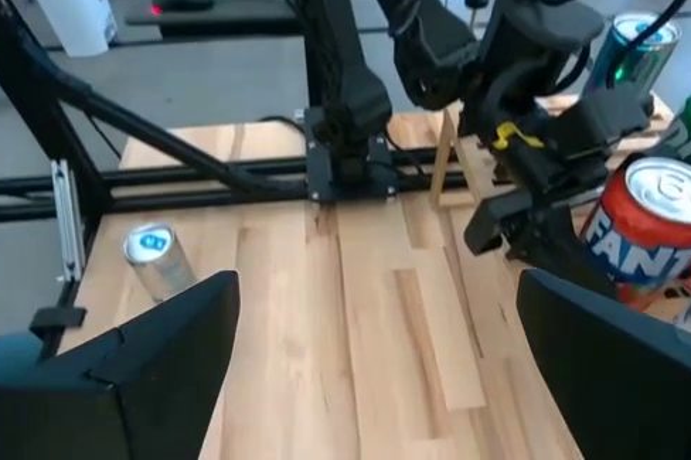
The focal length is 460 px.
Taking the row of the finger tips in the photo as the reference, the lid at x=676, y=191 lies above it.
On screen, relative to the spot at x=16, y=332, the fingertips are higher.
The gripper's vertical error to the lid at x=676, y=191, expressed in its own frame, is 3 cm down.
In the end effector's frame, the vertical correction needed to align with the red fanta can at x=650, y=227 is 5 cm down.
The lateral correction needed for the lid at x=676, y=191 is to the right.
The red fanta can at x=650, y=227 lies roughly 23 cm from the fingertips.
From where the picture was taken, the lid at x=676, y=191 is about 27 cm away.
